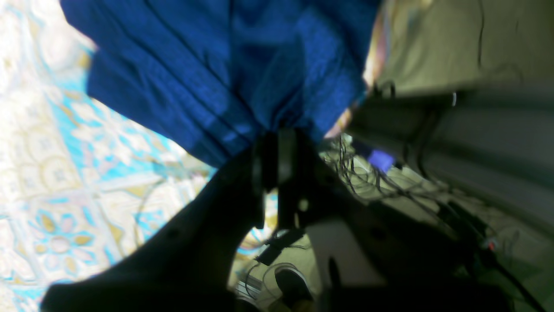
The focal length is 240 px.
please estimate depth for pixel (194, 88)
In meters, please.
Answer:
0.162 m
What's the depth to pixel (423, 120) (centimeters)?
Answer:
17.1 cm
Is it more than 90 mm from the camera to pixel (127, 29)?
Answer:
Yes
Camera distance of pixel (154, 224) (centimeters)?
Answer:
20.6 cm
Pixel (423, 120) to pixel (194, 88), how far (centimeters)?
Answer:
16.6 cm
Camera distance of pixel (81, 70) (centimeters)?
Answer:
18.1 cm
